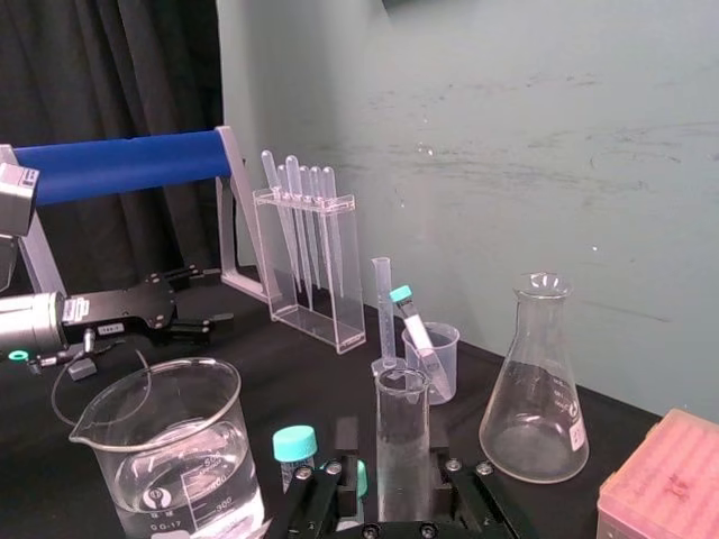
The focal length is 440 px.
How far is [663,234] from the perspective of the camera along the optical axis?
584 millimetres

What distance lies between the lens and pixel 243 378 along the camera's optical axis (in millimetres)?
515

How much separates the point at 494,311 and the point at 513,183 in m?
0.24

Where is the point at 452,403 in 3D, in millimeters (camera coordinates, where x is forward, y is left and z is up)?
(441, -88, -127)

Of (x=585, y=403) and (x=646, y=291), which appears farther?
(x=646, y=291)

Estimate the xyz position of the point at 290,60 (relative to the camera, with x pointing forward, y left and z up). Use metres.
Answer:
(1.106, 0.184, 0.545)

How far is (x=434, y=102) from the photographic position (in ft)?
2.66

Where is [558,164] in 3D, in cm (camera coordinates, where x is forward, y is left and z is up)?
(66.5, -29.5, 17.0)

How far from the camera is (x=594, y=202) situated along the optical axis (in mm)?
640

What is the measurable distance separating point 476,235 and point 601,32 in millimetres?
361

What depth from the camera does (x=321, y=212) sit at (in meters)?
0.49

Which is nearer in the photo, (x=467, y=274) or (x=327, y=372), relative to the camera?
(x=327, y=372)

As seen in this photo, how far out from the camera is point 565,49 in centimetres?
61.2

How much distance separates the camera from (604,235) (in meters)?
0.64

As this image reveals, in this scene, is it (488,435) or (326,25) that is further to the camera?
(326,25)

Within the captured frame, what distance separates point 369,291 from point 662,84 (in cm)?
70.6

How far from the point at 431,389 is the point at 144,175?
18.41 inches

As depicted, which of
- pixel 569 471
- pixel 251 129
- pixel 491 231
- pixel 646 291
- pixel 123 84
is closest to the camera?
pixel 569 471

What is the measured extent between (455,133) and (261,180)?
783mm

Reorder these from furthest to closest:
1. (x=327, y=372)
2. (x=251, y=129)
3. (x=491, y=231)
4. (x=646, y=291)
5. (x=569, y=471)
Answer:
(x=251, y=129) > (x=491, y=231) > (x=646, y=291) > (x=327, y=372) > (x=569, y=471)

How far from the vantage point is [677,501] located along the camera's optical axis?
10.01 inches

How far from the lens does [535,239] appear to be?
0.73m

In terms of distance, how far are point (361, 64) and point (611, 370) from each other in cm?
74.8
